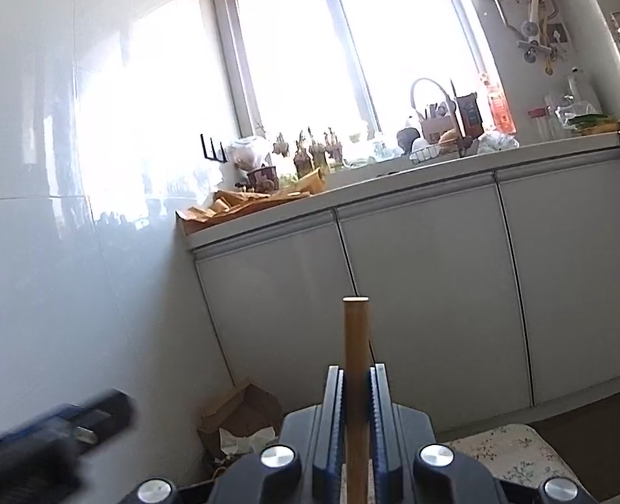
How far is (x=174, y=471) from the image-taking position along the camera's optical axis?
684 mm

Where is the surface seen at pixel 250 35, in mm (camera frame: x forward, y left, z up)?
(1642, 300, 1002)

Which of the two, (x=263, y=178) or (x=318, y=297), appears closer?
(x=318, y=297)

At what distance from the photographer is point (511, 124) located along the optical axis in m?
1.326

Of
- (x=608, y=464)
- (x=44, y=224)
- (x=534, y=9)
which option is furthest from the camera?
(x=534, y=9)

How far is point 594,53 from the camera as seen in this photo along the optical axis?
108.2 cm

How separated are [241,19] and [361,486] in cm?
197.0

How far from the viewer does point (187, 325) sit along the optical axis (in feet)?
3.039

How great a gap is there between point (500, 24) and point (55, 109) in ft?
5.032

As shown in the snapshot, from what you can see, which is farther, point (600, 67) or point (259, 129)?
point (259, 129)

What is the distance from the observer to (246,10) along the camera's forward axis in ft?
5.374

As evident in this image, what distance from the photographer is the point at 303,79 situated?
1607 millimetres

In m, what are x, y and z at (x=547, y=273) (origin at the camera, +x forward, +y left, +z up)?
(0.864, -0.585, -0.045)

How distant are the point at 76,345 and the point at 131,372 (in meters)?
0.146

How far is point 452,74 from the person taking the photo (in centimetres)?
146.7

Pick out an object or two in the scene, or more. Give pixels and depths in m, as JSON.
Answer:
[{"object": "cluttered counter", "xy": [365, 164], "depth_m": 1.495}]

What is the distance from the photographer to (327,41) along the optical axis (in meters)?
1.572

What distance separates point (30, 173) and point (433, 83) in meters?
1.432
